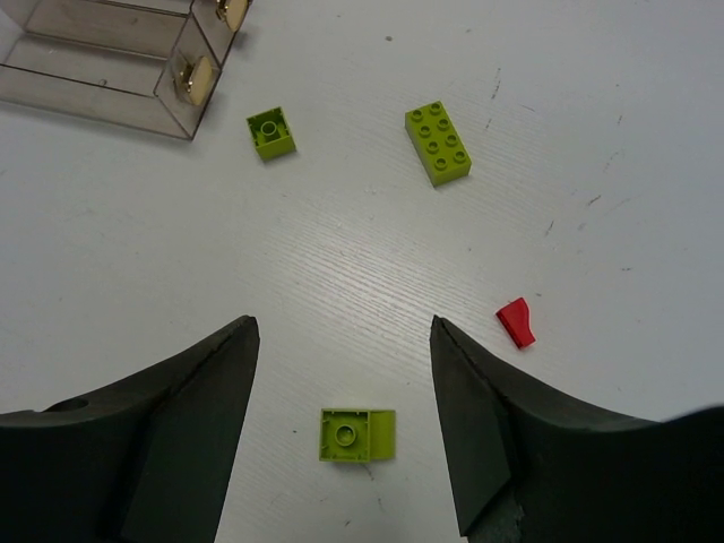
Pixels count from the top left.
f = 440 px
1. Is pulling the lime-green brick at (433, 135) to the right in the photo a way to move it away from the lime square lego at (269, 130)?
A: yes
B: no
A
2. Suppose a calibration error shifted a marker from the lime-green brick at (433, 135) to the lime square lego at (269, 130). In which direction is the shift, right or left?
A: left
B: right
A
